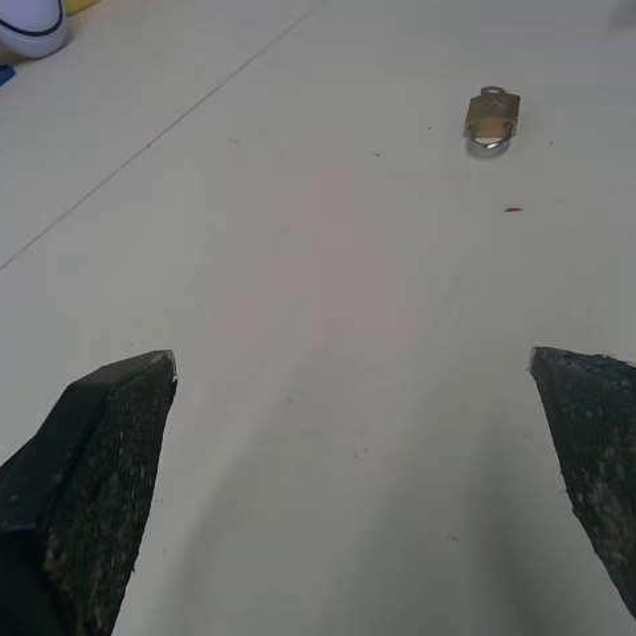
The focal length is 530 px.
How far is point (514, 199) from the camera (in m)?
0.208
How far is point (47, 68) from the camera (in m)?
0.453
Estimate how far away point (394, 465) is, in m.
0.151
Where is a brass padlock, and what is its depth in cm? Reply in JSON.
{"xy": [492, 113], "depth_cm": 23.4}
